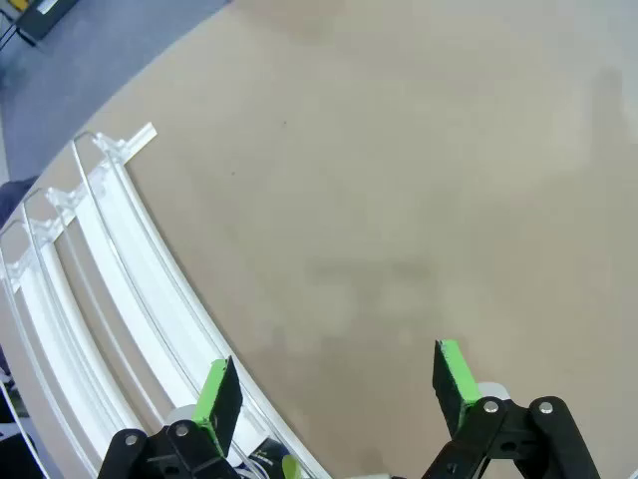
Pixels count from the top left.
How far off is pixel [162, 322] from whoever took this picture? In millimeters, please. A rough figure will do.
About 257mm

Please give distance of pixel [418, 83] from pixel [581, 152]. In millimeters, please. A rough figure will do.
About 145mm

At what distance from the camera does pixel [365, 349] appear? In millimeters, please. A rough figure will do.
About 237mm

